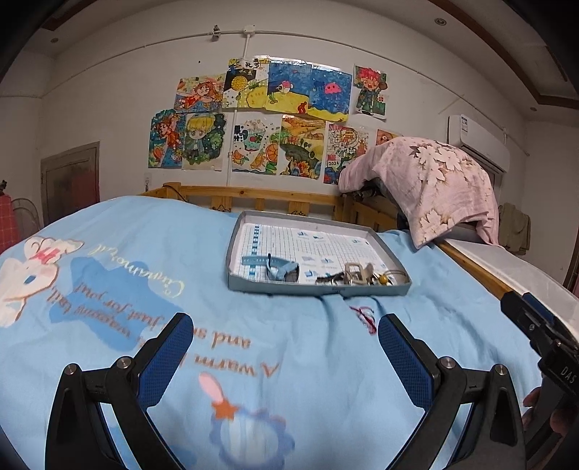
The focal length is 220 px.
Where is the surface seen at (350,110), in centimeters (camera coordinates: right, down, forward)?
(38.2, -84.9, 109.9)

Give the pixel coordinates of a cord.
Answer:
(383,278)

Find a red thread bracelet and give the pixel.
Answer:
(363,315)

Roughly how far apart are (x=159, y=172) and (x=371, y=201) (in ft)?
4.06

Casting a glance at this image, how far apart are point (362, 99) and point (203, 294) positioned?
1.38 metres

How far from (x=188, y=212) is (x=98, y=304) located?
313 mm

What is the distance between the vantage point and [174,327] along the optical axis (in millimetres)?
87

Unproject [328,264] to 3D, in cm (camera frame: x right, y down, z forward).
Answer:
(8.6, 2.6, 45.5)

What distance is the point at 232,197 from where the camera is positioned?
1.22 meters

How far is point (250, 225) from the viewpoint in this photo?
1.781ft

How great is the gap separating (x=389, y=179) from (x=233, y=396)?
2.493ft

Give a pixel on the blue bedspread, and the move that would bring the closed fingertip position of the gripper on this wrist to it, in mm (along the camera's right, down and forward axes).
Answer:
(109, 289), offset (-256, 19, 114)

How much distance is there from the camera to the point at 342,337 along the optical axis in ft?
0.87

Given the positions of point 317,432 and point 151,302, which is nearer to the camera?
point 317,432

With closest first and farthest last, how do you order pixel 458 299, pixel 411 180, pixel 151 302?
1. pixel 151 302
2. pixel 458 299
3. pixel 411 180

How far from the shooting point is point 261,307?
12.89 inches

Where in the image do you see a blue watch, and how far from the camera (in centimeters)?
(280, 269), 35.8 centimeters

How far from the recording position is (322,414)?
0.532ft

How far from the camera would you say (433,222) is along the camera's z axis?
51.2 cm

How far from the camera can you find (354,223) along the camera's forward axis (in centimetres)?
123.3

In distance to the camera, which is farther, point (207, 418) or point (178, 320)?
point (207, 418)

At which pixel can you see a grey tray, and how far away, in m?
[253, 283], 0.346 m
